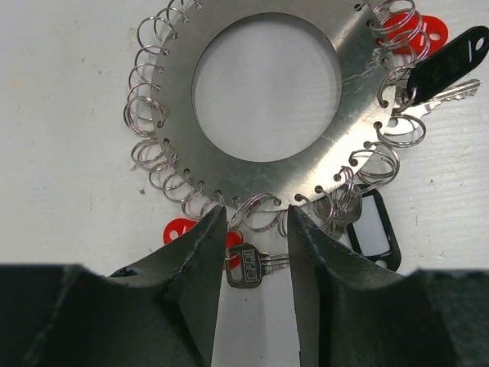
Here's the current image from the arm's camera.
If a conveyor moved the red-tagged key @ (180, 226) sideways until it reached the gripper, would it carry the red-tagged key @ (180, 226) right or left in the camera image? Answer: right
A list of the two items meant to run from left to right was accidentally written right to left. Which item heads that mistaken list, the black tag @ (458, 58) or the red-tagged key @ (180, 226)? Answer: the black tag
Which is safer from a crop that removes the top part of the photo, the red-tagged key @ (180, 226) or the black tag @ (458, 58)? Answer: the red-tagged key
